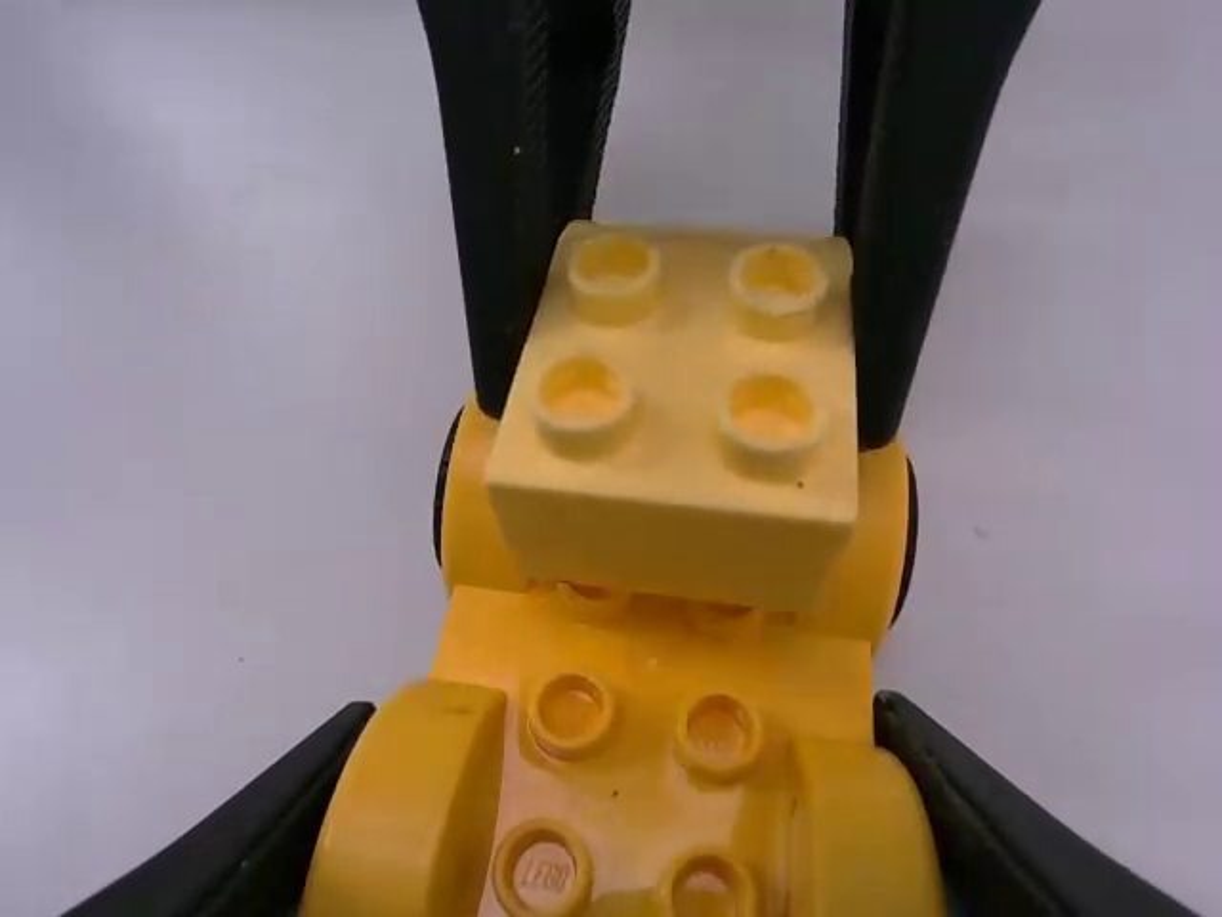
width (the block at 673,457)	0.033 meters.
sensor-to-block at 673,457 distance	0.070 meters.
